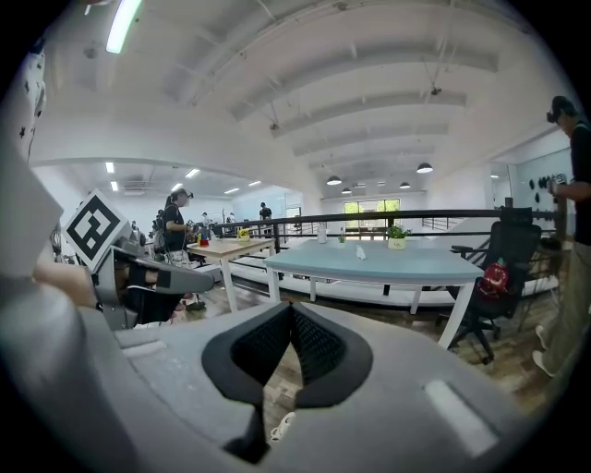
Along the viewing direction, how far away is the surface at (x=280, y=115)? Roughly is fine. Tell me briefly.
=> About 2.9 m.
Judging from the image, how far is the surface at (x=322, y=143) from the surface at (x=240, y=109)? Roughly is fine. Tell me briefly.
=> Best guess: 2.8 m.
Estimate the distance between the camera and the surface at (x=304, y=139). Roughly is fine. Answer in a sentence.
=> The camera is 4.1 m from the surface at (x=304, y=139).
Say the depth of the surface at (x=319, y=119). Roughly is fine. Answer in a sentence.
=> It's roughly 3.0 m from the lens.
Is the surface at (x=312, y=103) less than 5.7 m from the camera?
=> Yes
